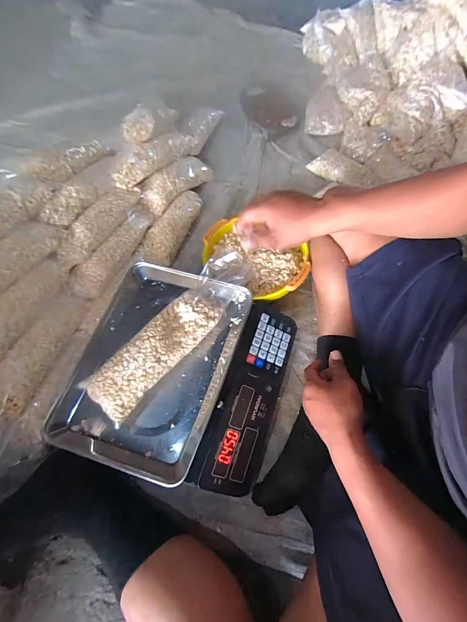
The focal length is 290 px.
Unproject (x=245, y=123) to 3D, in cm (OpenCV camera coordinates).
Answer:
(5.4, -56.6, 95.1)

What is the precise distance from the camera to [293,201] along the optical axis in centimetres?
44.2

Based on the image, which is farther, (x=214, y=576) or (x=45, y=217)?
(x=45, y=217)

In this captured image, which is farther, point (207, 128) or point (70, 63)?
point (70, 63)

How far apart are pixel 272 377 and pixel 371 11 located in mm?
1114

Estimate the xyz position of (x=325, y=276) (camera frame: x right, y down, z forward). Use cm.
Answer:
(17.8, -6.2, 52.8)

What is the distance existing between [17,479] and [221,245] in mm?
536

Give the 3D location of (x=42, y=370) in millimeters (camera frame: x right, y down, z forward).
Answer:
(-321, 110, 546)

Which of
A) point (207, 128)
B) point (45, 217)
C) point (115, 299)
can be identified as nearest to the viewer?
point (115, 299)

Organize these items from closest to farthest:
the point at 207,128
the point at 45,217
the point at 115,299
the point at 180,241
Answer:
the point at 115,299 → the point at 45,217 → the point at 180,241 → the point at 207,128

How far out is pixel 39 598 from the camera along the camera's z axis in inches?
17.26

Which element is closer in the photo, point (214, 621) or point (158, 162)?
point (214, 621)

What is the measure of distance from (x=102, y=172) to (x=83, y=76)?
823 millimetres

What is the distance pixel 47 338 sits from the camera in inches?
22.57

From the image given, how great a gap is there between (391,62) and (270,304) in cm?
78.9

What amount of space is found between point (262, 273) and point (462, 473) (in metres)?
0.44

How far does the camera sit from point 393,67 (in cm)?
79.7

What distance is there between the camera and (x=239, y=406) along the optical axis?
469 millimetres

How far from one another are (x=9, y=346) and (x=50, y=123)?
88.1 centimetres

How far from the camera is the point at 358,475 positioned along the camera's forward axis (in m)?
0.29

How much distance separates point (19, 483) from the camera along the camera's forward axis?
487 millimetres

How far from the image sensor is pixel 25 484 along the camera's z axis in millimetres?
488

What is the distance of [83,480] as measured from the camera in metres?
0.51
